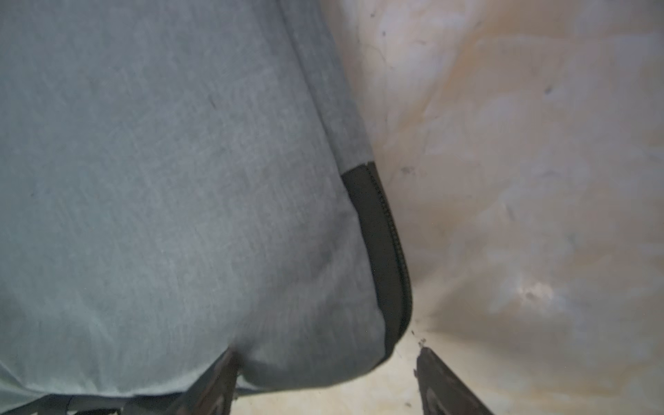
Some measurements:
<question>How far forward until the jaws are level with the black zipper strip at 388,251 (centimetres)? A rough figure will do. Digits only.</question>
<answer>2</answer>
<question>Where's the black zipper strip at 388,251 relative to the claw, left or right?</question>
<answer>right</answer>
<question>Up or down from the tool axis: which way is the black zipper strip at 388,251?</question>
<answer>up</answer>
